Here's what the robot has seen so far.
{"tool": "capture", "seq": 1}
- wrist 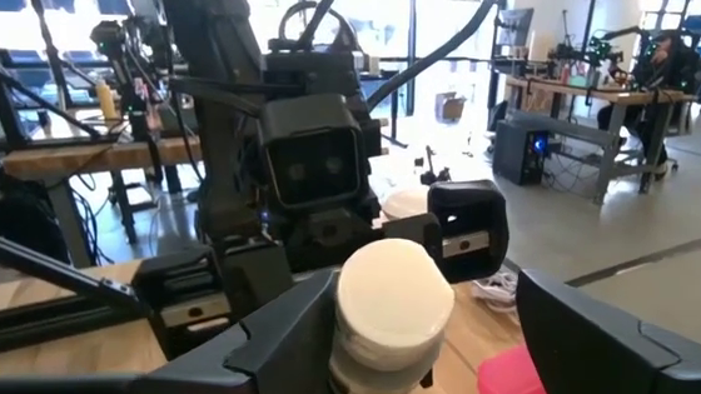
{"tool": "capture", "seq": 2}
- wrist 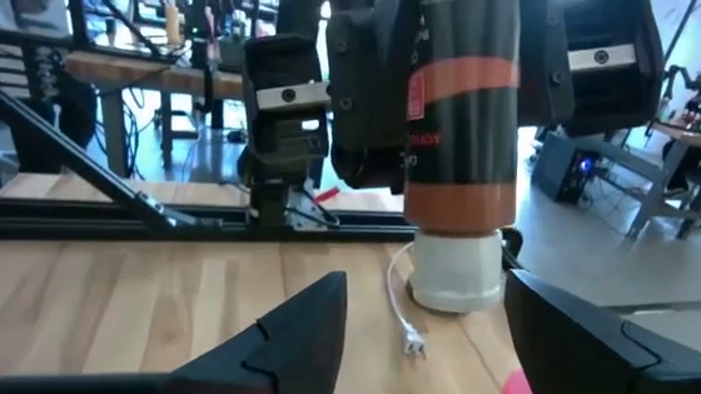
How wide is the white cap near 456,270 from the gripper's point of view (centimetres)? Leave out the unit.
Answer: 2.8
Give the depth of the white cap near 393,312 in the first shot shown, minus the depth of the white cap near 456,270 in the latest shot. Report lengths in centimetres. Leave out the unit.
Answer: -2.4
